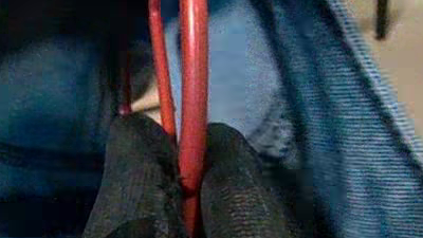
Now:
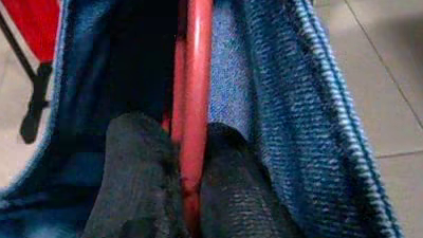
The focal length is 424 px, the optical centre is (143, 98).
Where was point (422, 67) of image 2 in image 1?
out of view
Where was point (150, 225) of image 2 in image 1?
on the gripper
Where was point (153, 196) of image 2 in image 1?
on the gripper
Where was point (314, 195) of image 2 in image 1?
on the gripper
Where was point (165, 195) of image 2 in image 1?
on the gripper
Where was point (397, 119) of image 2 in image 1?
out of view
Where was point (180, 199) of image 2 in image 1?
on the gripper
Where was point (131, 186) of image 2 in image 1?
on the gripper
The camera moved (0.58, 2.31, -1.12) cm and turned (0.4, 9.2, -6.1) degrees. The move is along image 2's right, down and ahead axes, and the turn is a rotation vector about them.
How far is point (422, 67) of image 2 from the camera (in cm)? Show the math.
Match in image 1: out of view, so can't triangulate
Depth ≈ 93.4 cm
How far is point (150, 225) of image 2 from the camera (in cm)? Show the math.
Match in image 1: it moves with the camera, so can't triangulate
Depth ≈ 5.9 cm
